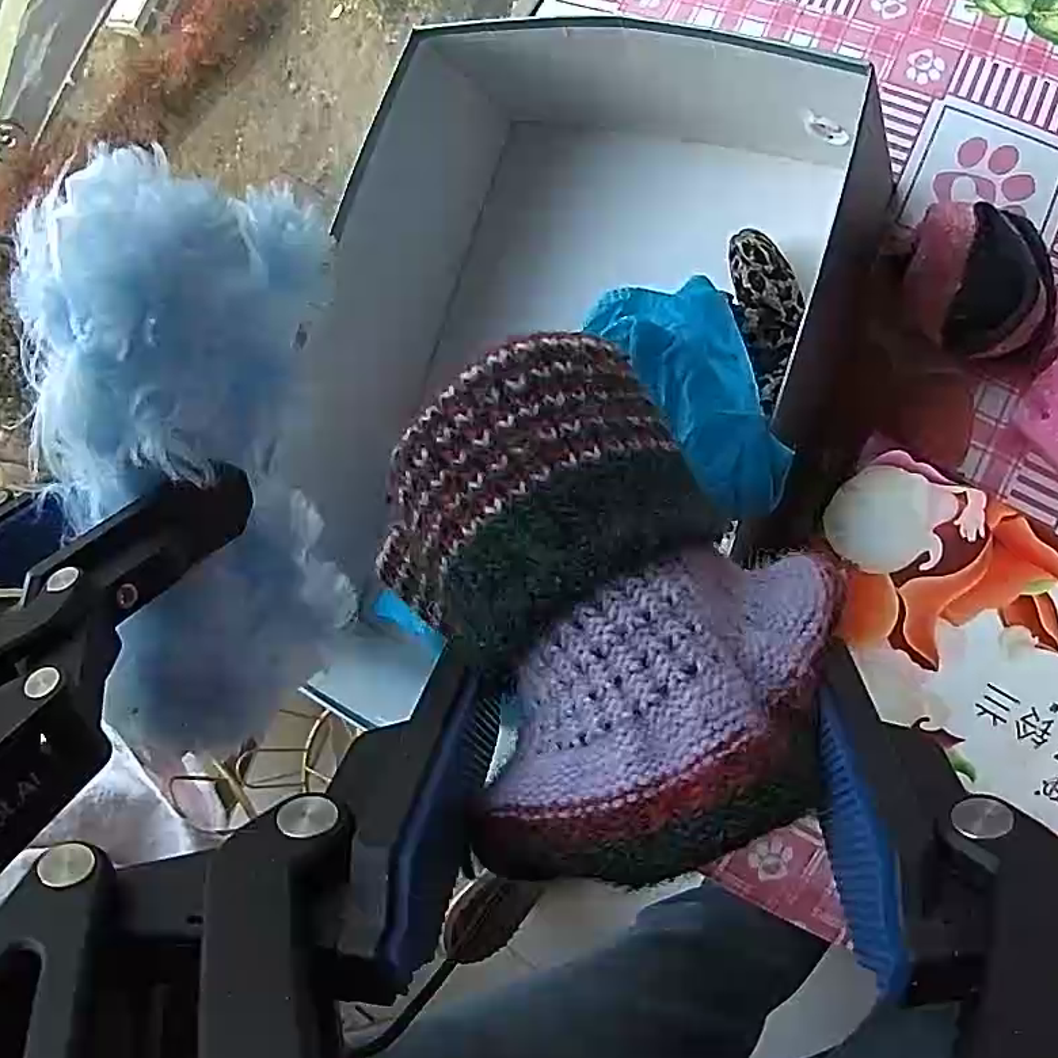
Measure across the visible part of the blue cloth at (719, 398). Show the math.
Actual size ≈ 7.2 cm
Endpoints: (636, 288), (785, 487)
Size in the image = √((785 − 636)² + (487 − 288)²) = 249 px
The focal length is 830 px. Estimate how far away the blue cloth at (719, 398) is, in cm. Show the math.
Depth = focal length × actual size / size in the image = 830 × 7.2 / 249 = 24.0 cm
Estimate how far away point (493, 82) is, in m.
0.350
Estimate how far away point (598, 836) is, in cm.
8.9
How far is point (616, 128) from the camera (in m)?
0.372
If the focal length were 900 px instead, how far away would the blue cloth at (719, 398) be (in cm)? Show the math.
Depth = focal length × actual size / size in the image = 900 × 7.2 / 249 = 26.0 cm
